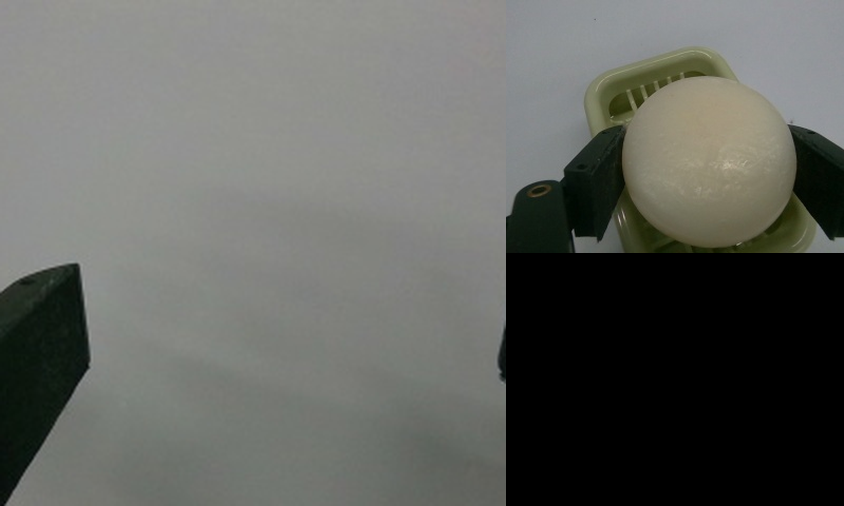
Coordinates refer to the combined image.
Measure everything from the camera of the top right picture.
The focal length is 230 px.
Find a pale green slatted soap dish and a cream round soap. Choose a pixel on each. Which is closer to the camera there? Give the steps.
Pale green slatted soap dish: at (616, 97), depth ≈ 13.9 cm
Cream round soap: at (708, 162), depth ≈ 7.1 cm
Compare the depths: 7.1 < 13.9
Closer to the camera: cream round soap
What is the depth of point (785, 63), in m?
0.18
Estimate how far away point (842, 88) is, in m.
0.17
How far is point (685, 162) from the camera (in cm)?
7.2
